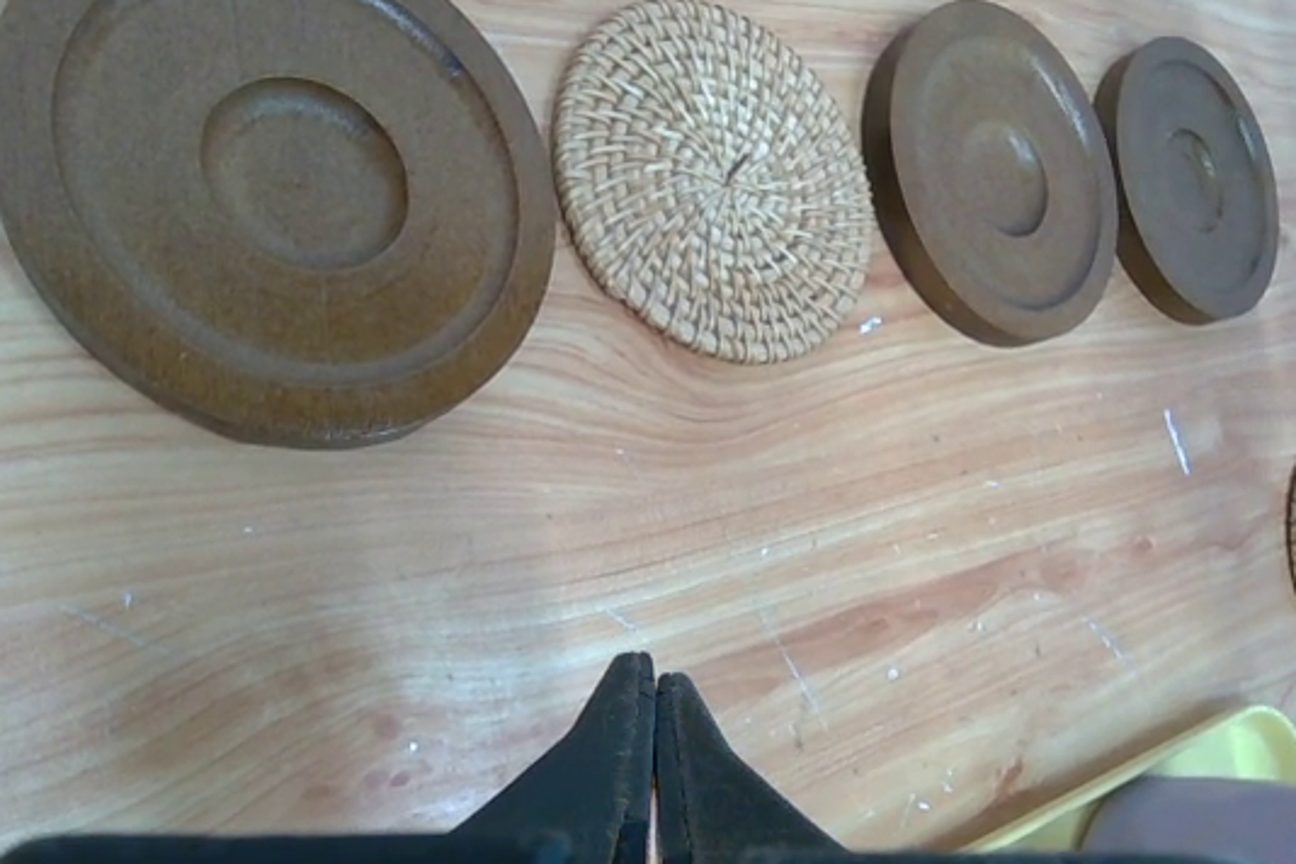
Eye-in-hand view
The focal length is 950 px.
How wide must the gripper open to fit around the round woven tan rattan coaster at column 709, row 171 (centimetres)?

9.7 centimetres

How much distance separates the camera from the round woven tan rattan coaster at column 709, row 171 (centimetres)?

24.8 centimetres

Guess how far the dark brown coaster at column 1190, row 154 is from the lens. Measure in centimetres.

36.4 centimetres

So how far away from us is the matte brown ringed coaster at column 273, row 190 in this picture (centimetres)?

19.1 centimetres

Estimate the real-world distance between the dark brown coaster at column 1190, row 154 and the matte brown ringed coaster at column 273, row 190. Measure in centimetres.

34.5 centimetres

